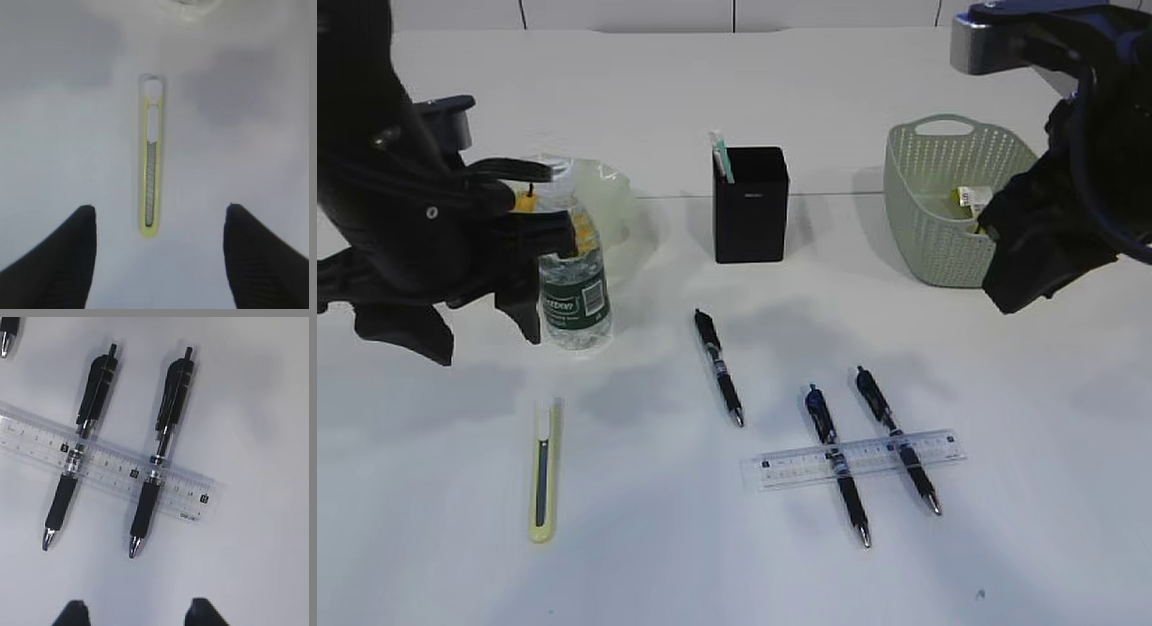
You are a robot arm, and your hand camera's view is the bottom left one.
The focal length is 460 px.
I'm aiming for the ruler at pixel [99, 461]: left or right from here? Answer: left
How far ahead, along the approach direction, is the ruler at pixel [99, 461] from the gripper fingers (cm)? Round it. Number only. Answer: 20
